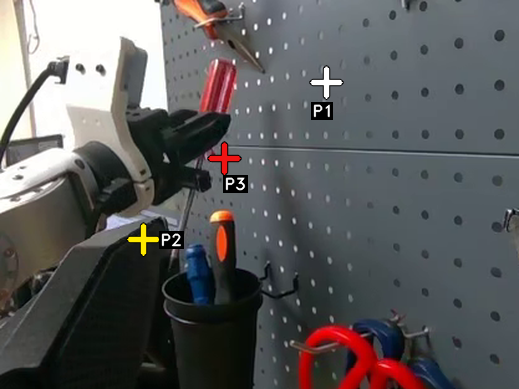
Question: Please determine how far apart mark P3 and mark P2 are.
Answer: Going straight from mark P3 to mark P2 covers 42.7 cm.

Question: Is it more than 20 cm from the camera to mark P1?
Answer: Yes

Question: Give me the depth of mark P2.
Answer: The distance from the camera to mark P2 comes out to 9.4 cm.

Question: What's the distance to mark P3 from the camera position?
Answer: The z-distance from the camera to mark P3 is 51.8 cm.

